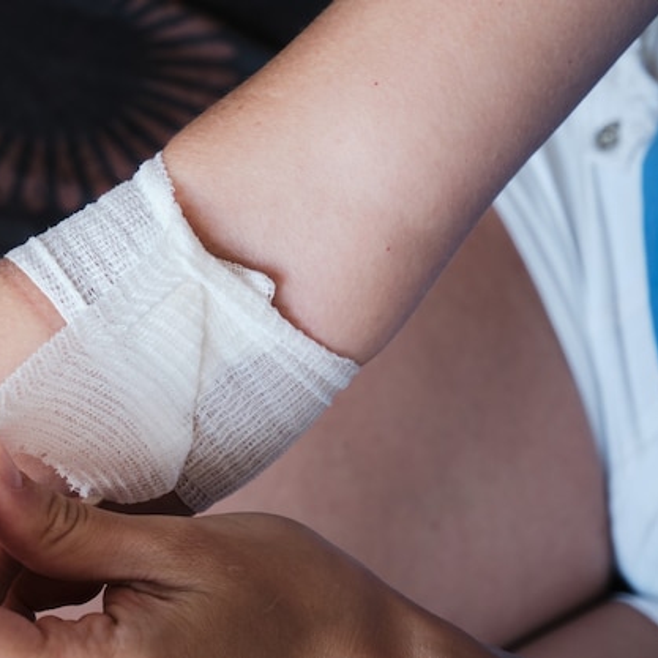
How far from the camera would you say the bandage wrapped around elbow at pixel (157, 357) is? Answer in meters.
approx. 0.451 m
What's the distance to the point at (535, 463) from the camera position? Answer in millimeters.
approx. 563 mm
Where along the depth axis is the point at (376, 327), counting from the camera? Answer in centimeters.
approx. 47.9 cm
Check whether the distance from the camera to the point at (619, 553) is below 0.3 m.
no
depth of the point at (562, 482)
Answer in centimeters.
approx. 56.4 cm
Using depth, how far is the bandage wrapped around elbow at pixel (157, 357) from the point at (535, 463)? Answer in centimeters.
approx. 17.4 cm
